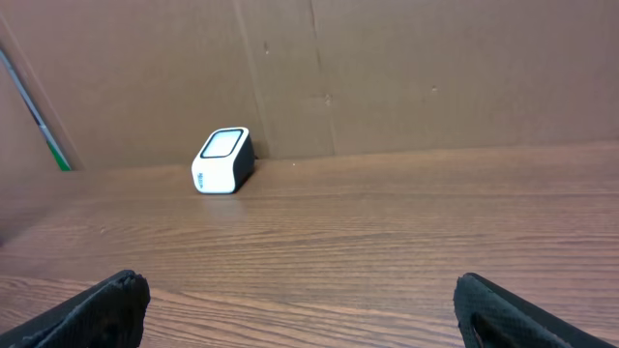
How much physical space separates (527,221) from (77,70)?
0.979 m

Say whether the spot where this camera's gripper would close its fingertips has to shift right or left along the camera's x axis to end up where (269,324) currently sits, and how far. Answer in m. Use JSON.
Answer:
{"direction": "left", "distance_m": 0.037}

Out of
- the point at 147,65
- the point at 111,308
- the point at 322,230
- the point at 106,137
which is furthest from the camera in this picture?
the point at 106,137

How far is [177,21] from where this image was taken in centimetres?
62.7

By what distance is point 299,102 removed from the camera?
2.059 feet

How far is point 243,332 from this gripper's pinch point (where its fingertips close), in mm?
250

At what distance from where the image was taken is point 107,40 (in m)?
0.702

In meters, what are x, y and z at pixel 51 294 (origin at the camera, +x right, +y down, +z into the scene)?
(-0.336, 0.161, 0.410)

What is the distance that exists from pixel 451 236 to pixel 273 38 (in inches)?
17.89

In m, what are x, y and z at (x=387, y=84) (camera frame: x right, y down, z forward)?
(0.146, -0.159, 0.565)

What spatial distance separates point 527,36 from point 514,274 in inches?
14.87

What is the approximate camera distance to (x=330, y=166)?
24.00 inches

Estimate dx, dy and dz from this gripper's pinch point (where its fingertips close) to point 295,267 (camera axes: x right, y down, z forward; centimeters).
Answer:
(-1.3, 7.8, 27.8)

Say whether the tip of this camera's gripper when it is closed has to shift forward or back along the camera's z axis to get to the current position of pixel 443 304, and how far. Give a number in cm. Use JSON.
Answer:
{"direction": "forward", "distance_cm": 19.6}

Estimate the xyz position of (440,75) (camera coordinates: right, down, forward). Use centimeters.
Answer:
(22.9, -16.6, 53.5)

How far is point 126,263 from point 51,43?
660 millimetres

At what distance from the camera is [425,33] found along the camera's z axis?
20.15 inches

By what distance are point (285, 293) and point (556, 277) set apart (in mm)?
266

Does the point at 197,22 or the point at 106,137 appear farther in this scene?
the point at 106,137

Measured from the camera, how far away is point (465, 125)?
0.560 m

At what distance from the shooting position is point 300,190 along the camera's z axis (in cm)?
54.1

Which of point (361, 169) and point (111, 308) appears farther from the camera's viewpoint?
point (361, 169)

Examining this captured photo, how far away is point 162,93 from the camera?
720mm

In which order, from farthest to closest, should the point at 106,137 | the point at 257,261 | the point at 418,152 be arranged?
1. the point at 106,137
2. the point at 418,152
3. the point at 257,261

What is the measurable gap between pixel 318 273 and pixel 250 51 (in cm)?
44.8

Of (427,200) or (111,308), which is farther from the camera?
(427,200)

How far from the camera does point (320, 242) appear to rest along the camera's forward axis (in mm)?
408
